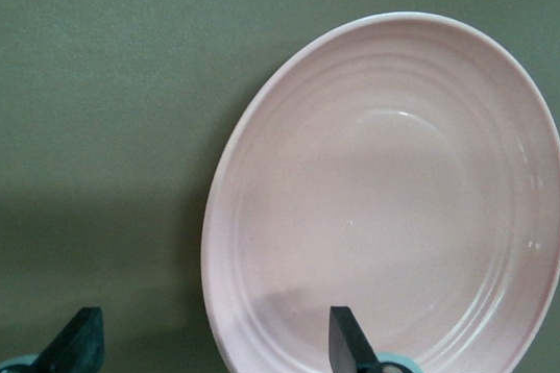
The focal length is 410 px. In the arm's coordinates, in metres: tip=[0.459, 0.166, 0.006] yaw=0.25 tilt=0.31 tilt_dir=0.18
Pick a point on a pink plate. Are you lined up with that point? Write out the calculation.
Pink plate: pixel (390, 185)
Spot straight below the gripper: (216, 317)
Offset right in the image: about 0.094 m
Offset up in the image: about 0.046 m
Image right, in the arm's axes = (cos(yaw), sin(yaw)) = (cos(0.25), sin(0.25)) = (0.969, 0.247)
Image up, in the arm's axes = (-sin(yaw), cos(yaw)) = (-0.247, 0.969)
Move = offset right * image right + offset up * image up = 0.094 * (0.969, 0.247) + 0.046 * (-0.247, 0.969) = (0.080, 0.068) m
New position = tip + move = (0.459, 0.166) + (0.080, 0.068) = (0.539, 0.234) m
Distance to move = sqrt(0.080^2 + 0.068^2) = 0.105 m
Lined up (within 0.02 m)? 0.105 >= 0.02, so no
